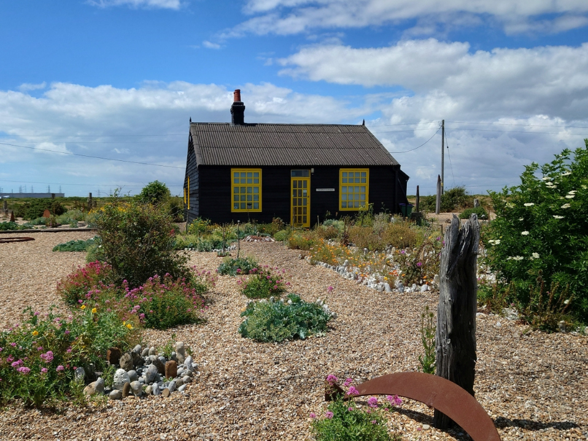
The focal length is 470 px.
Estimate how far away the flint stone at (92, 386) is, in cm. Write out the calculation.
Endpoints: (83, 393), (104, 379)
Physical size ~ 20.9 cm
Size in the image = sqrt((104 - 83)**2 + (393 - 379)**2) = 25 px
Distance from the camera = focal length * physical size / size in the image = 470 * 20.9 / 25 = 392.9 cm
